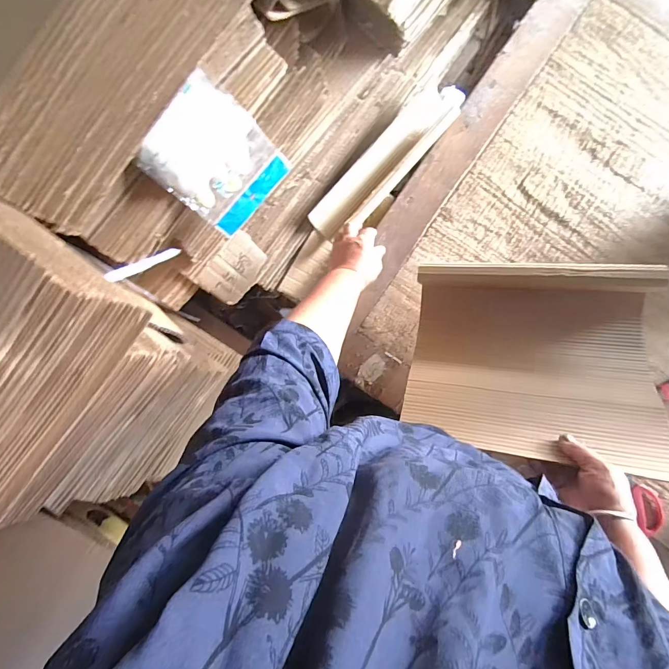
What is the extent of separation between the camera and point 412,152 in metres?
0.679

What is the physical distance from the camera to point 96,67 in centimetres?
34.7

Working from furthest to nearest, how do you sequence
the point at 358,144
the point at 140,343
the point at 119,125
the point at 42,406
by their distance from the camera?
1. the point at 358,144
2. the point at 140,343
3. the point at 119,125
4. the point at 42,406

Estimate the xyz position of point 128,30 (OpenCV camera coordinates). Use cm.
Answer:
(-18.6, -27.8, 34.2)

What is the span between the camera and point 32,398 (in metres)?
0.338

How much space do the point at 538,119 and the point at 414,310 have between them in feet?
1.424

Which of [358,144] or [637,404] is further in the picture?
[358,144]

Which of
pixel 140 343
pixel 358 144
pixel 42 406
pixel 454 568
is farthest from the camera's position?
pixel 358 144

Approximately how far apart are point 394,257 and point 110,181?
466 millimetres

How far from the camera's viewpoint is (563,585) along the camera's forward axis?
0.195 m

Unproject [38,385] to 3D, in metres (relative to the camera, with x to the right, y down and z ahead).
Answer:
(-0.260, 0.045, 0.334)

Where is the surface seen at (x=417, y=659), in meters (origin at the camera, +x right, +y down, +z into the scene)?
(0.034, 0.134, 0.149)

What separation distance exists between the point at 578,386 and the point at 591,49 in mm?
651

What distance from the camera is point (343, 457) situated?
0.219 metres

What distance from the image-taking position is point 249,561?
14.9 centimetres

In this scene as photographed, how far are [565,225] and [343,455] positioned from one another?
0.699 m

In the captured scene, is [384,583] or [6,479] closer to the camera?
[384,583]

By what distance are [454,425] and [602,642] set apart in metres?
0.365

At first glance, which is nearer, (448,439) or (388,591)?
(388,591)

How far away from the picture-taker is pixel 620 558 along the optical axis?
22.8cm

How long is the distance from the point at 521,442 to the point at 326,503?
1.295 ft

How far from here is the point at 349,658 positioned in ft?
0.429

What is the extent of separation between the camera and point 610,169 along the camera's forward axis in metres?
0.680
